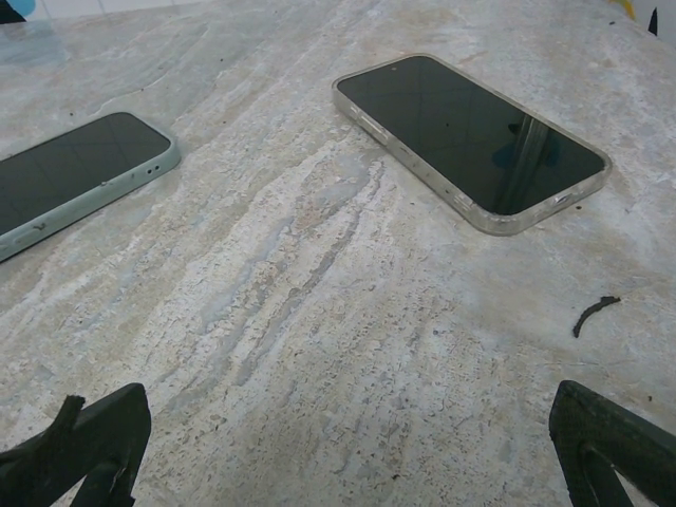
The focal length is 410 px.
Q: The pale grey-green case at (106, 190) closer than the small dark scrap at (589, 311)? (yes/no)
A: no
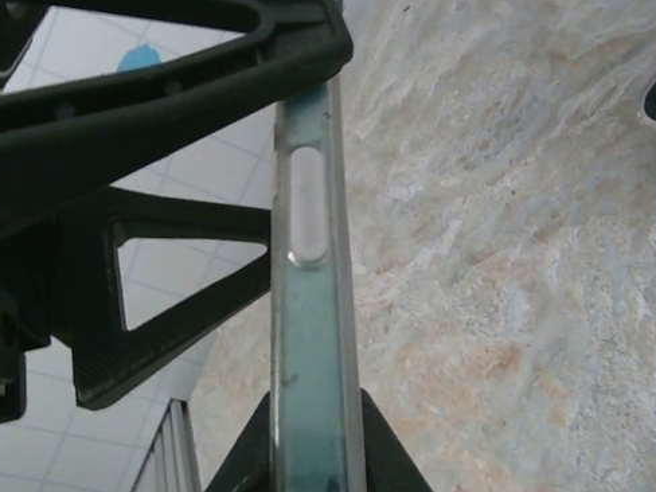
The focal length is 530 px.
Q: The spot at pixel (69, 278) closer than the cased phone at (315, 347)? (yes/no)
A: no
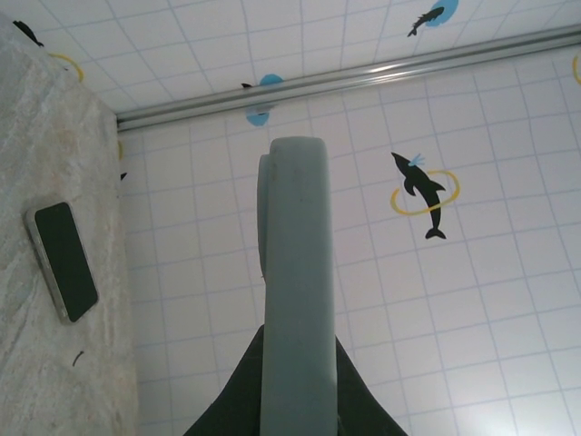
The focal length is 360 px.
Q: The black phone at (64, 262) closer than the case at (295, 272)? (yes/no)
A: no
